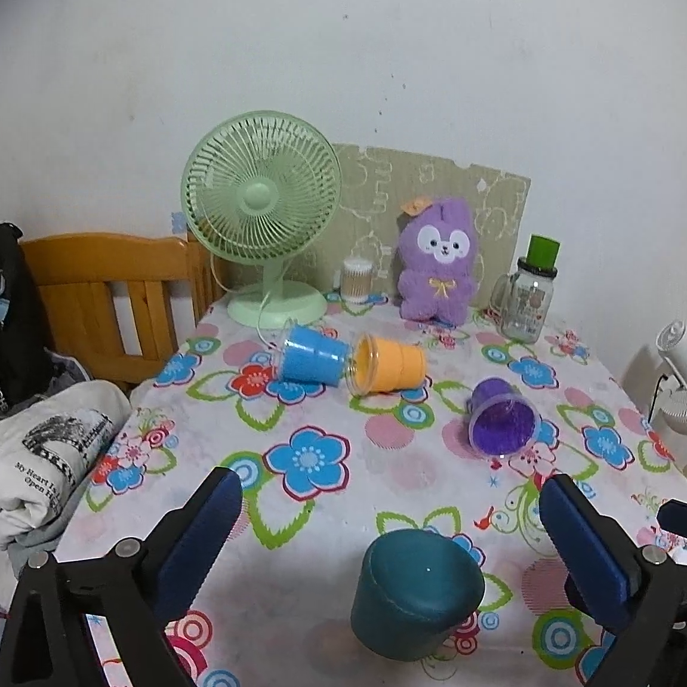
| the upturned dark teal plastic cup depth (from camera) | 148 millimeters. |
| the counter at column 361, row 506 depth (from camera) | 313 millimeters. |
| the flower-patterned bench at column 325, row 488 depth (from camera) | 324 millimeters. |
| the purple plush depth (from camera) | 596 millimeters. |
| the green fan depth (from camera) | 423 millimeters. |
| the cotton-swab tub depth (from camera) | 657 millimeters. |
